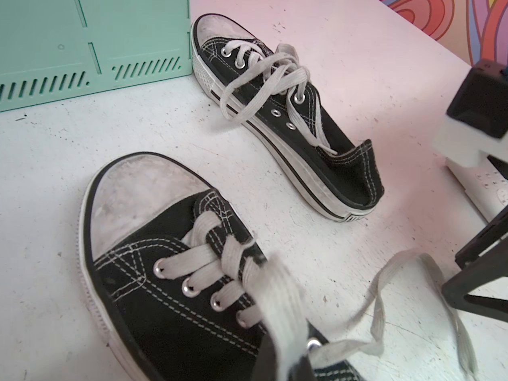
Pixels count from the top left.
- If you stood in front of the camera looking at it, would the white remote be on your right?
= no
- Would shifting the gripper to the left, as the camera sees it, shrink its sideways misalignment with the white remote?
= no
